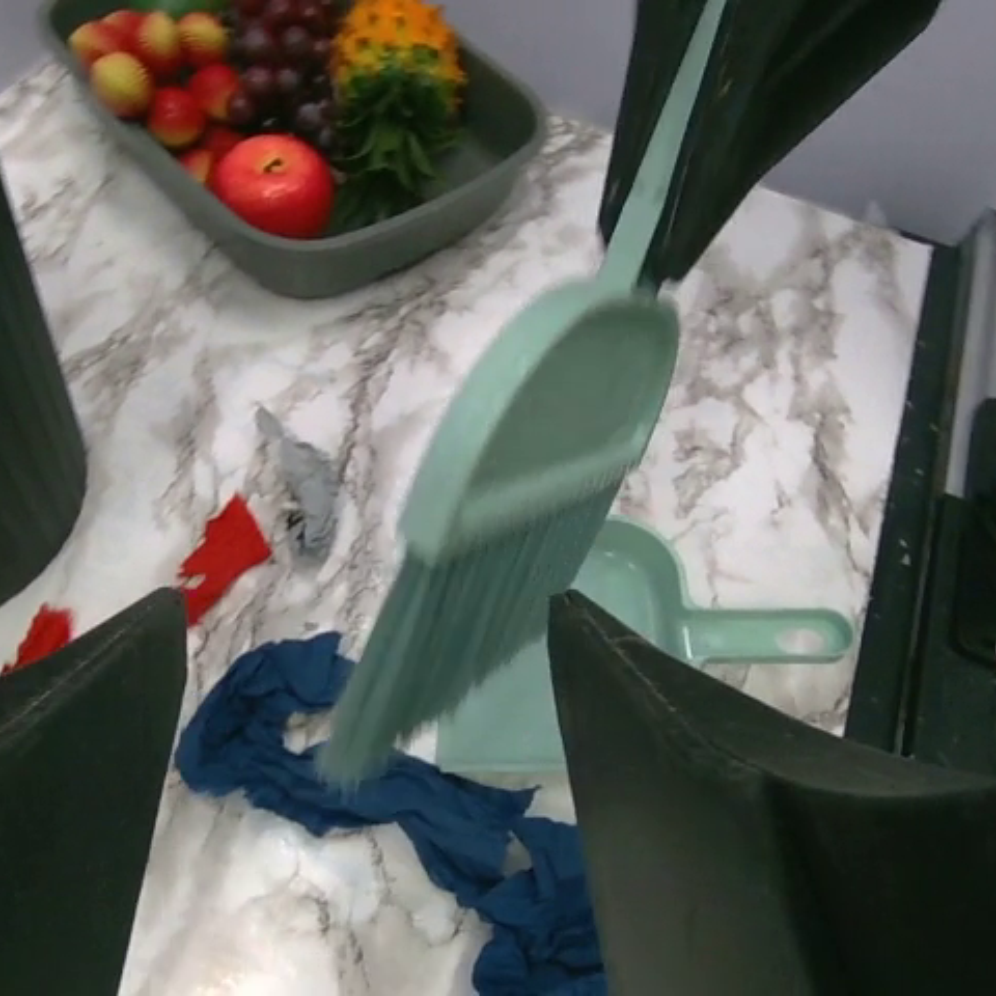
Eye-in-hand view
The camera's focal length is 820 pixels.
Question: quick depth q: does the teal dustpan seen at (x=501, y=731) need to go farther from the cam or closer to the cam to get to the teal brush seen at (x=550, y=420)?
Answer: closer

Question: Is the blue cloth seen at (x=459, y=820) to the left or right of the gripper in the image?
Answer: right

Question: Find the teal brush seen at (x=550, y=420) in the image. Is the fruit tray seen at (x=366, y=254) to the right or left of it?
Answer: left

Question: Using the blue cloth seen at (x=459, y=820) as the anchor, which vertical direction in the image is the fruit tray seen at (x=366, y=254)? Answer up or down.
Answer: up

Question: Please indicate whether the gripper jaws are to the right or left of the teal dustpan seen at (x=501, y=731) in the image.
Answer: left

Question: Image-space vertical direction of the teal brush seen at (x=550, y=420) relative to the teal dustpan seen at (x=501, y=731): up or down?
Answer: up

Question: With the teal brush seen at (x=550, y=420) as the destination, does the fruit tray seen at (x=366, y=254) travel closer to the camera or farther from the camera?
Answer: closer

